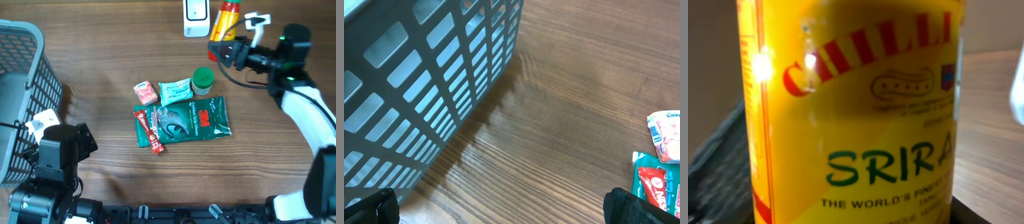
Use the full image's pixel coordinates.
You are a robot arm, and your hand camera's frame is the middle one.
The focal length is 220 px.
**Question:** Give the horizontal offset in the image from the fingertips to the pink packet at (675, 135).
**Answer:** Right 9.5 inches

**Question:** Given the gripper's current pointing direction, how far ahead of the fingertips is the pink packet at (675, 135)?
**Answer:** 7.8 inches

